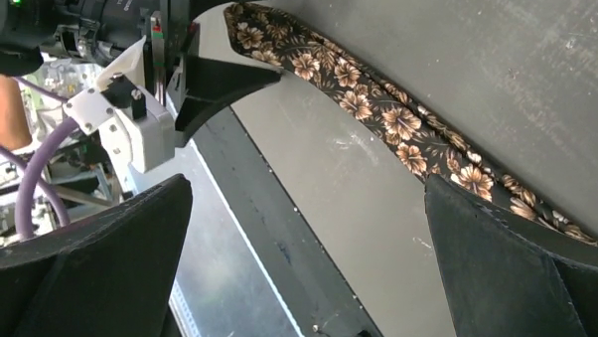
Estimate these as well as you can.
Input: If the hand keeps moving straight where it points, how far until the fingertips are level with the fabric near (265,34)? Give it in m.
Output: about 0.193 meters
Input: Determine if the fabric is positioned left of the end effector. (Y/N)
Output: Y
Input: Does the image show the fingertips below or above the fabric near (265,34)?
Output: below
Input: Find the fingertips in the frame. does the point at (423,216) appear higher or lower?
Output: lower
